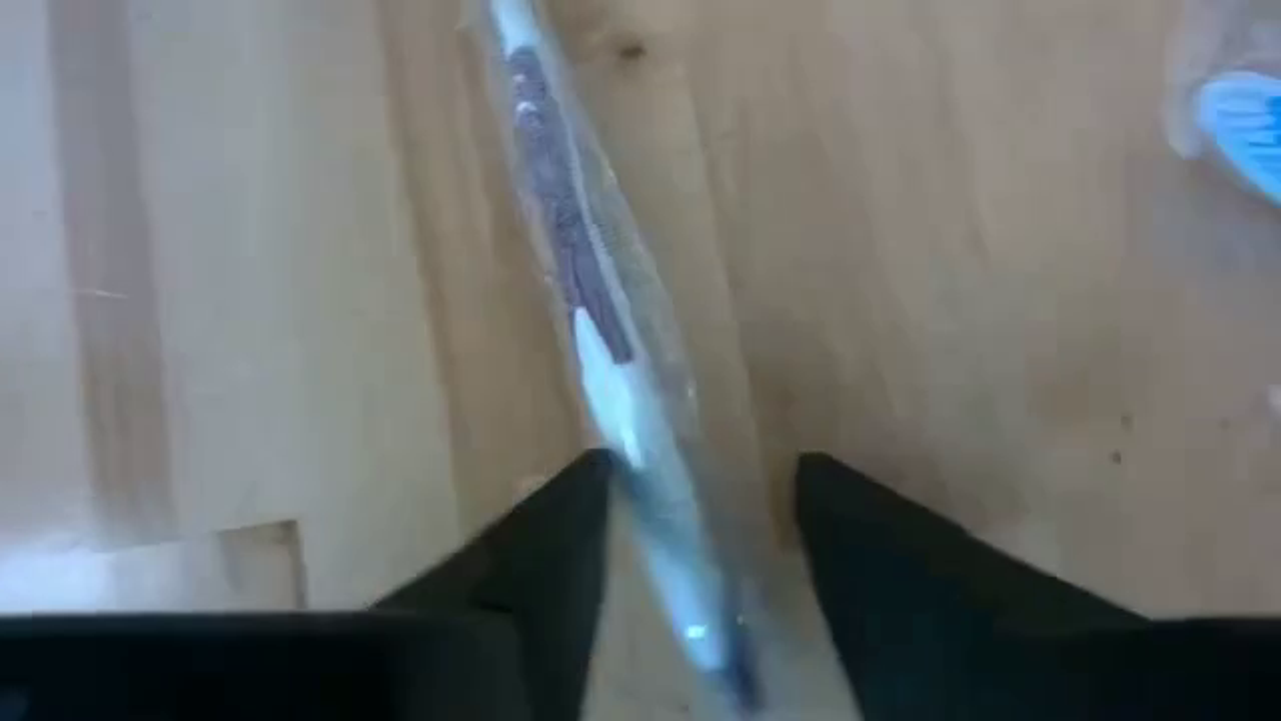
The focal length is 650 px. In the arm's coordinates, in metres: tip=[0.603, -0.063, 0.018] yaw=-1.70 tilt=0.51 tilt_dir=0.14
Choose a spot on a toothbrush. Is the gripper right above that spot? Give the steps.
Toothbrush: at (629, 411)
Spot straight below the gripper: (706, 479)
Error right in the image ≈ -0.008 m
Error up in the image ≈ 0.009 m
Image right, in the arm's axes = (cos(yaw), sin(yaw)) = (cos(-1.70), sin(-1.70)) = (-0.129, -0.992)
Image up, in the arm's axes = (-sin(yaw), cos(yaw)) = (0.992, -0.129)
Move = error right × image right + error up × image up = -0.008 × (-0.129, -0.992) + 0.009 × (0.992, -0.129) = (0.010, 0.007) m
Goal = tip + move = (0.603, -0.063) + (0.010, 0.007) = (0.613, -0.056) m
Distance to move = √(0.010² + 0.007²) = 0.012 m
Lined up (within 0.02 m)? 0.012 < 0.02, so yes
